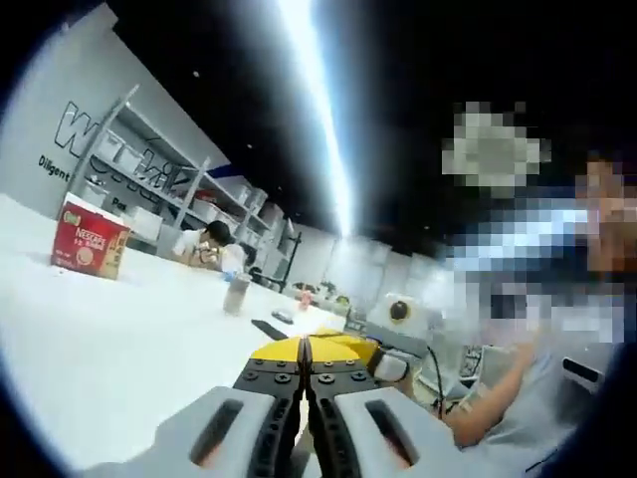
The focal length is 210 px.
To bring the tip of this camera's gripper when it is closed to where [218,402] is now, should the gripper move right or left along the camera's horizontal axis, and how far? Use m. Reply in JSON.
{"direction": "left", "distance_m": 0.026}

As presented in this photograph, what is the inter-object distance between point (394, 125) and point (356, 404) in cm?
222.8

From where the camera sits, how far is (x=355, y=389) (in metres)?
0.058

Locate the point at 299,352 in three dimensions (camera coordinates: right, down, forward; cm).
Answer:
(-0.6, 5.0, 8.6)

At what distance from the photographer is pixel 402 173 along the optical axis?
92.18 inches

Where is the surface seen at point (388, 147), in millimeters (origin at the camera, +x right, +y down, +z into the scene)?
(850, -1041, 2063)

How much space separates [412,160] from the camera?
2.065m

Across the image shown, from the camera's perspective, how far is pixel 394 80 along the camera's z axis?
125.8cm

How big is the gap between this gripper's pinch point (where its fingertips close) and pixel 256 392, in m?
0.071

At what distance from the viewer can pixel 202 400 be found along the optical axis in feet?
0.147

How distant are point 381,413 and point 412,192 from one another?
2.956 m

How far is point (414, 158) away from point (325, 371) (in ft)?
8.083

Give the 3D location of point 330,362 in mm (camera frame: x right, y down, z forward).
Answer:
(8, 49, 75)

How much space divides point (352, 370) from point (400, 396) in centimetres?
2.3

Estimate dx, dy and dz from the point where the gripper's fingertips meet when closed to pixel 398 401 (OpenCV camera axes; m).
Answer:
(0.029, -0.001, -0.078)

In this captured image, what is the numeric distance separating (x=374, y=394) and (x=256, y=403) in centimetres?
3.7

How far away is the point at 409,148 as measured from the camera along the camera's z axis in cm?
192.7

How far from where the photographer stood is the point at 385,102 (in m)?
1.525

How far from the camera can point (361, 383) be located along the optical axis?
6.0cm

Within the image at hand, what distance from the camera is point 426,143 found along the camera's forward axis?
1745 mm
